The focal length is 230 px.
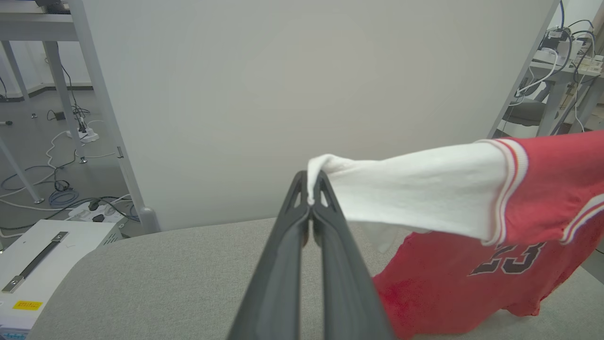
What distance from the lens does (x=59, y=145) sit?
56.68 inches

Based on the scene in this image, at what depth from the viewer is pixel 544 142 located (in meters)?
0.133

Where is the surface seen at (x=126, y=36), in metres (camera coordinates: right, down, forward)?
(-0.360, -0.260, 0.458)

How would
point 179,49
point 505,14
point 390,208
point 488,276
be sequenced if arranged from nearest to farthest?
point 390,208 → point 488,276 → point 179,49 → point 505,14

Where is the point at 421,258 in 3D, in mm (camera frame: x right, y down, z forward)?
(144, 116, 273)

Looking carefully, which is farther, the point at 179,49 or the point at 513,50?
the point at 513,50

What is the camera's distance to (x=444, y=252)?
262 mm

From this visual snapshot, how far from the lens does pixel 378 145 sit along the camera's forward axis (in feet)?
2.427

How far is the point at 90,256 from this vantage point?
44.3 cm

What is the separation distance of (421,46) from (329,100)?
0.276m

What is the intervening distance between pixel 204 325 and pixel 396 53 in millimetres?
704

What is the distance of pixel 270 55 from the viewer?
1.753ft

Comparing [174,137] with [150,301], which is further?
[174,137]

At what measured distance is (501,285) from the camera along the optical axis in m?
0.304

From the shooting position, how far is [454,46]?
610mm

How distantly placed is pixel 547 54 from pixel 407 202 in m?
1.158

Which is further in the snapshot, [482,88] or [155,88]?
[482,88]

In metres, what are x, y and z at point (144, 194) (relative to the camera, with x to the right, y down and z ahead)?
(-0.467, 0.096, 0.675)

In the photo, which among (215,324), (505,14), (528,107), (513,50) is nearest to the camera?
(215,324)

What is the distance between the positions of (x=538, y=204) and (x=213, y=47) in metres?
0.573

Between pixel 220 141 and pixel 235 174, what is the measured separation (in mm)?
118

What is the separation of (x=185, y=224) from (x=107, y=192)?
2.212 ft

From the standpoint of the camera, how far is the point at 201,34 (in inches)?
19.06
